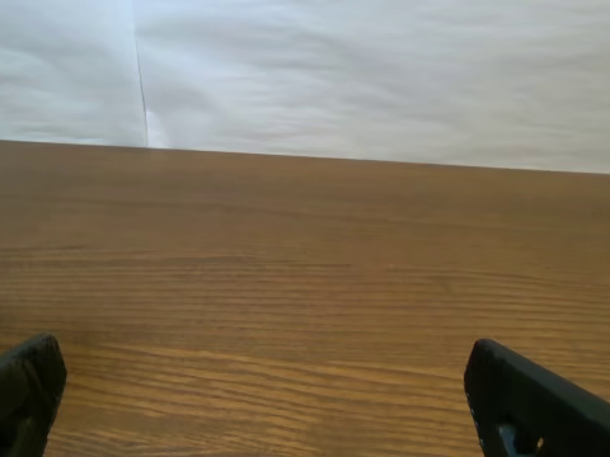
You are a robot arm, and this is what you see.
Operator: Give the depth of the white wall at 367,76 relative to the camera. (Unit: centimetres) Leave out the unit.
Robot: 57.9
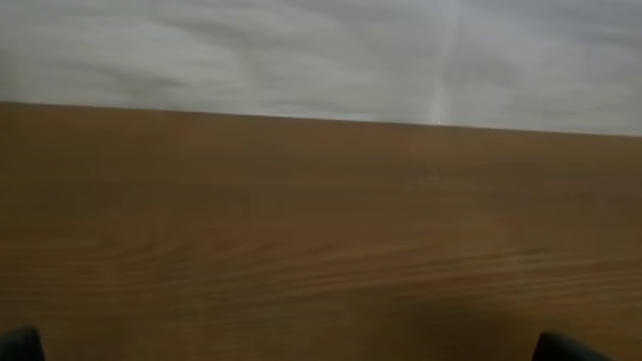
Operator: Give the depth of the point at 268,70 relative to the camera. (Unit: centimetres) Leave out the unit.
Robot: 61.4
